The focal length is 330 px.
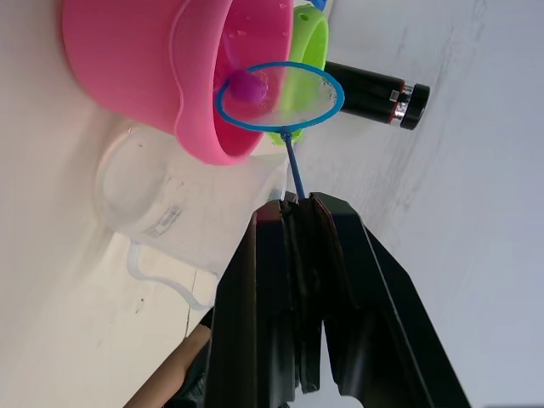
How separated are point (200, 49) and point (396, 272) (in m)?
0.11

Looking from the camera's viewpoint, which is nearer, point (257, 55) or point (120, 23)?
point (120, 23)

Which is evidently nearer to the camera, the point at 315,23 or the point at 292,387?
the point at 292,387

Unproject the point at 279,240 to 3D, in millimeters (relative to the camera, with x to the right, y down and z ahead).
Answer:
(2, 8, 67)

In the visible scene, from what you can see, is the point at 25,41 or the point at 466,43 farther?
the point at 466,43

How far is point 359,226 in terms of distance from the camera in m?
0.07

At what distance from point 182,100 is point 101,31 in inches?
1.78

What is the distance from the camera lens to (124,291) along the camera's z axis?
0.28 metres

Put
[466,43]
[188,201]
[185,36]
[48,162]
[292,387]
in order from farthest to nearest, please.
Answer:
[466,43], [188,201], [48,162], [185,36], [292,387]

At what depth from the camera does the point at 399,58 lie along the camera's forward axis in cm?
67.6

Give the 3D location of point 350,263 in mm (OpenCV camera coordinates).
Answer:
(15, 12, 63)

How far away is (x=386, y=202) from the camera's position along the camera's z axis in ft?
2.47

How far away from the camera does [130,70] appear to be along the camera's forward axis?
0.478 ft

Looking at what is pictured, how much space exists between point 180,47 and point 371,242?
10.8 cm

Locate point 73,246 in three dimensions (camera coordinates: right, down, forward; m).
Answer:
(-0.126, 0.029, 0.212)

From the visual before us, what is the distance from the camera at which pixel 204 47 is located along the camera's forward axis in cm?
12.5

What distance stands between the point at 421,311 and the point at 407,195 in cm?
72.5

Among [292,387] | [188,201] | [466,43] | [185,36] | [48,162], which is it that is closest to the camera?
[292,387]

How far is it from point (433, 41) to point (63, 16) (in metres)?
0.69

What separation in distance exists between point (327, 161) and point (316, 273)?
0.72 meters

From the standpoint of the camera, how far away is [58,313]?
0.718ft

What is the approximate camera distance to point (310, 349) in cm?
6.8

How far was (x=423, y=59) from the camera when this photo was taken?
663mm
